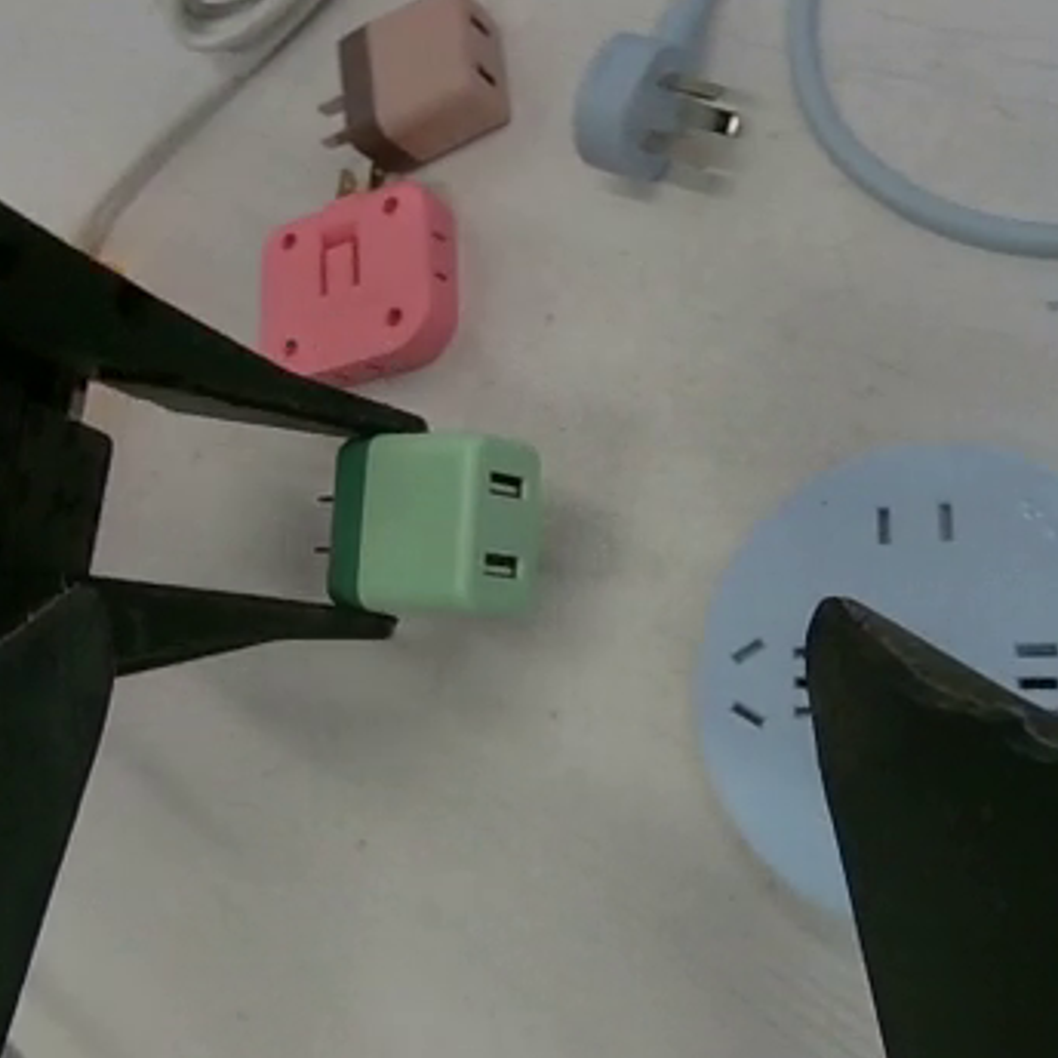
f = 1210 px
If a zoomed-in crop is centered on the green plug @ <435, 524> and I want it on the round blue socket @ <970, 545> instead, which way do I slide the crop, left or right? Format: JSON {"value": "right"}
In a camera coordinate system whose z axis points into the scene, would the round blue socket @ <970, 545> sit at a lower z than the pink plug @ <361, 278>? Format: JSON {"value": "yes"}
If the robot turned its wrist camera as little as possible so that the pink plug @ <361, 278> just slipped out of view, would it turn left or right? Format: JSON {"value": "right"}
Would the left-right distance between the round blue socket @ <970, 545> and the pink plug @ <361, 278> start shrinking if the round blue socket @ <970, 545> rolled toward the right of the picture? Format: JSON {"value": "no"}
